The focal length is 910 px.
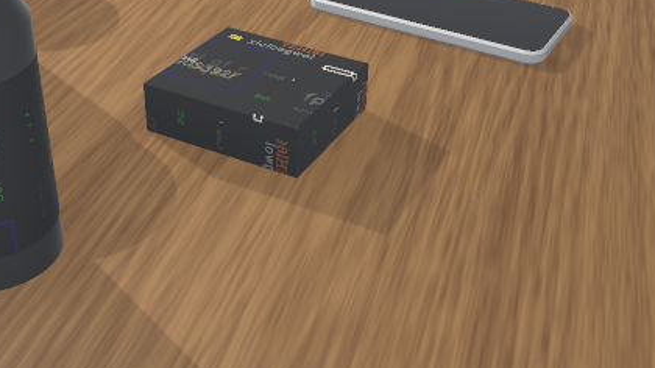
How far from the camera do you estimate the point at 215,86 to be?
426 millimetres

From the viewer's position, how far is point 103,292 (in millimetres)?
346

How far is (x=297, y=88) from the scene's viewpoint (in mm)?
428

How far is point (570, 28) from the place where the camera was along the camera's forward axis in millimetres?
560
